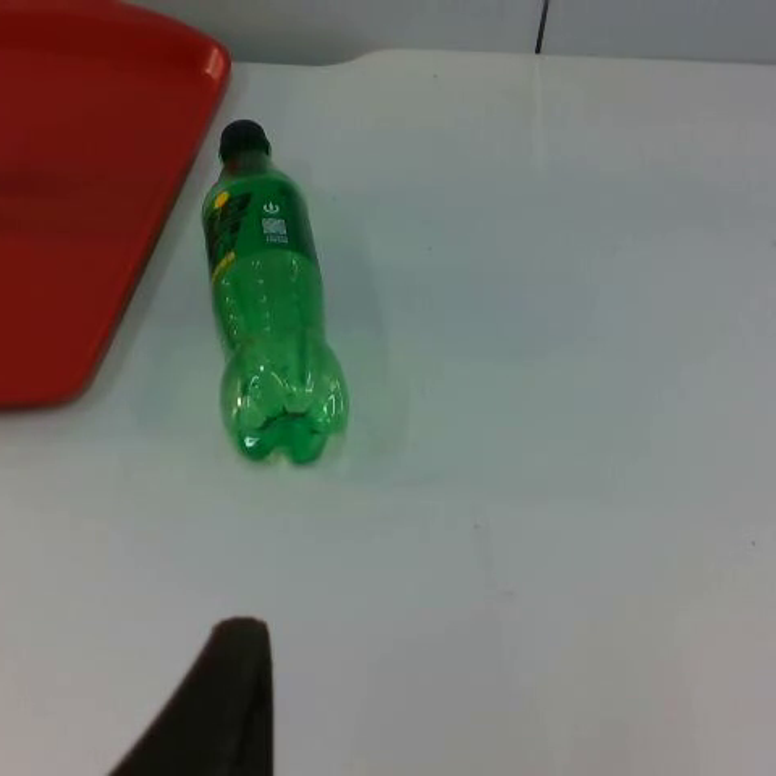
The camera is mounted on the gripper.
compared to the bottle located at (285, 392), is the tray located at (76, 105) farther from or closer to the camera? Answer: farther
On screen, must the tray located at (76, 105) move down or up to reach the bottle? Answer: down
Which direction, right or left, gets the tray located at (76, 105) over to the bottle? Answer: right
The gripper's maximum opening is 7.8 cm. Is the bottle too wide to go between the fingers? Answer: no
